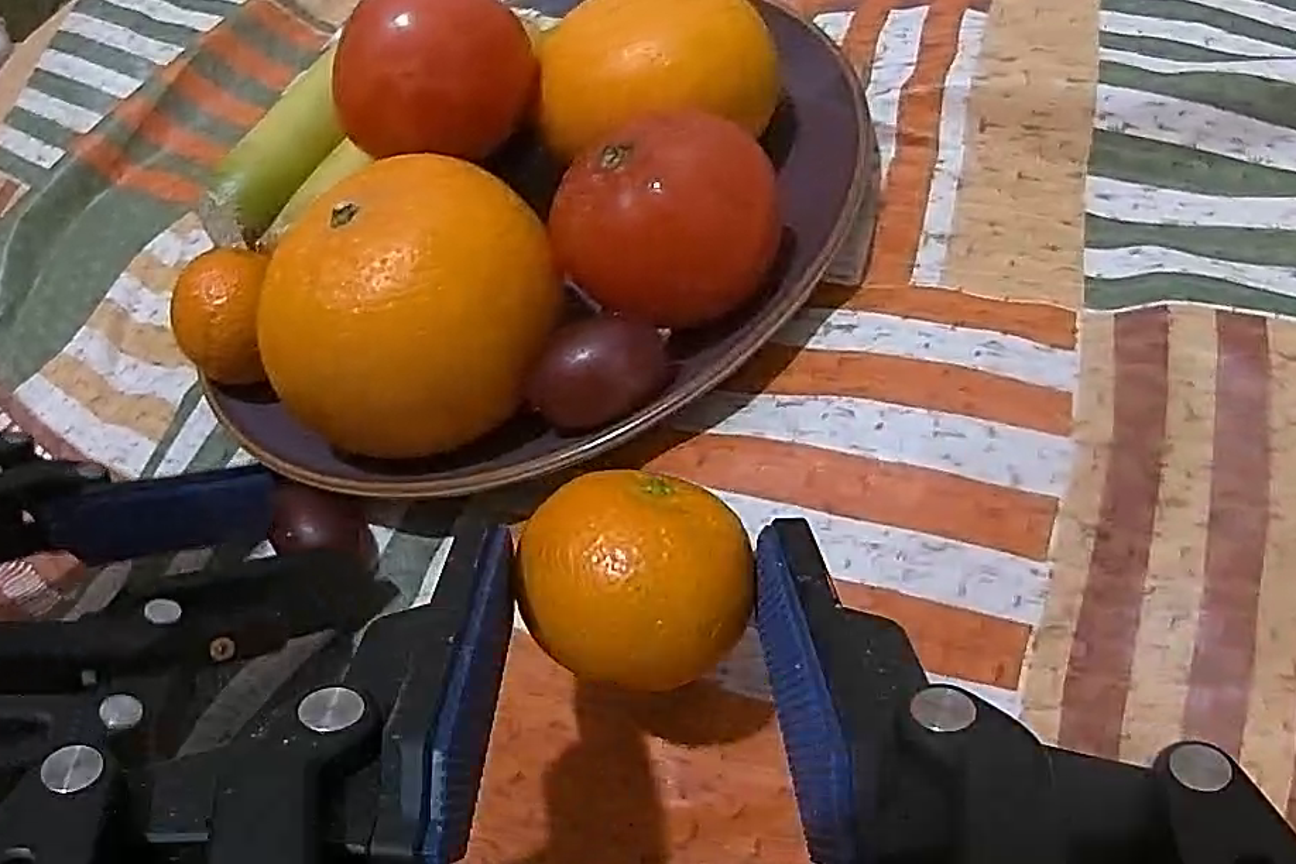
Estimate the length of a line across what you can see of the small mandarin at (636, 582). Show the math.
True span ≈ 3.2 cm
Edge pixels: (636, 470), (636, 693)
Span in the image = 693 − 470 = 223 px
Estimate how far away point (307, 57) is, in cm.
36.4
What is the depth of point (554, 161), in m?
0.215
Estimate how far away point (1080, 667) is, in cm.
13.5
